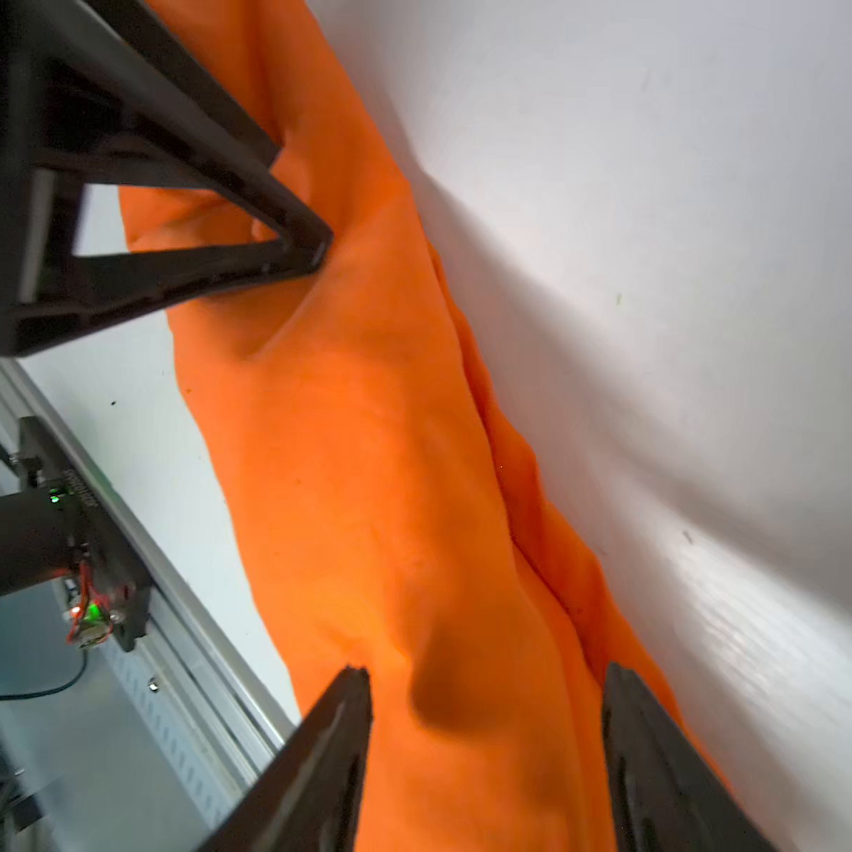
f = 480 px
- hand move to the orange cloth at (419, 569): 0.014 m left, 0.008 m up and 0.025 m forward
